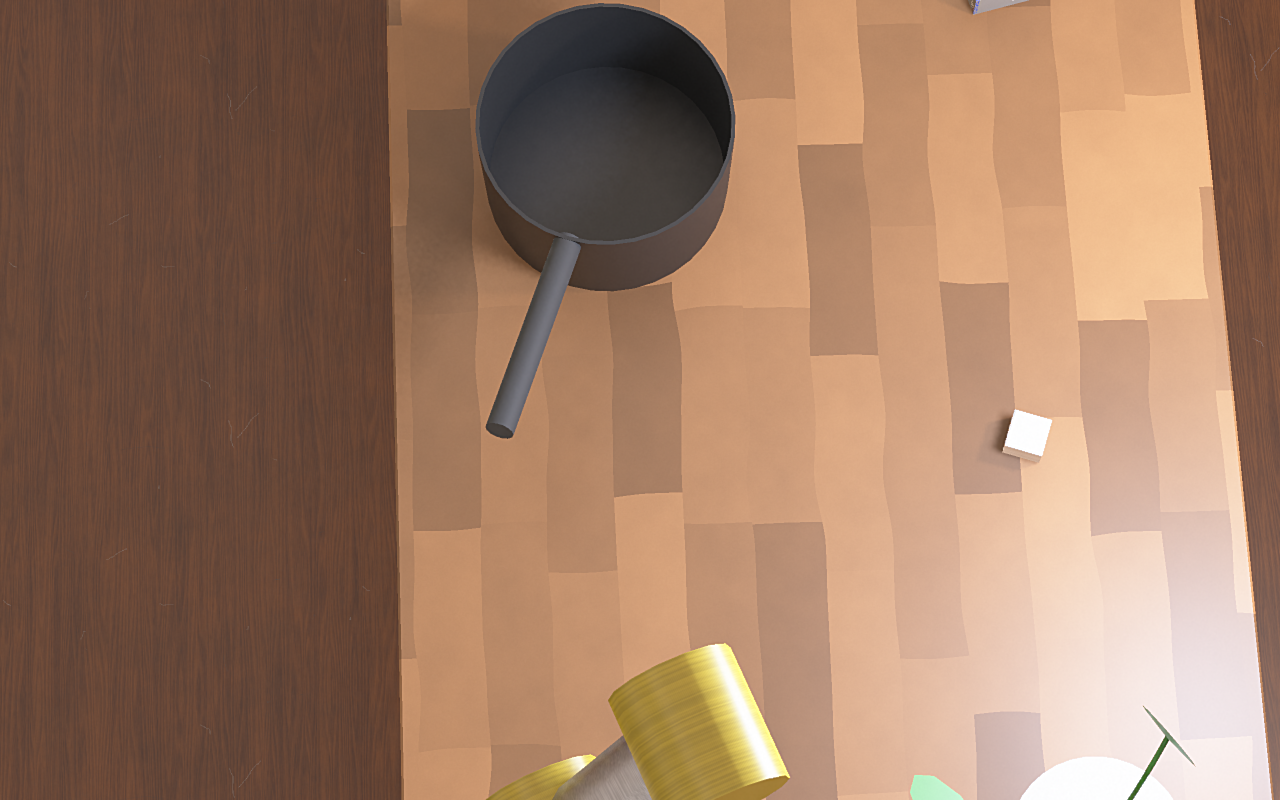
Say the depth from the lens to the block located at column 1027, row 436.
about 2.55 meters
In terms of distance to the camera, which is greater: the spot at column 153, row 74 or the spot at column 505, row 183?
the spot at column 153, row 74
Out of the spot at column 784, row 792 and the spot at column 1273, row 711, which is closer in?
the spot at column 784, row 792
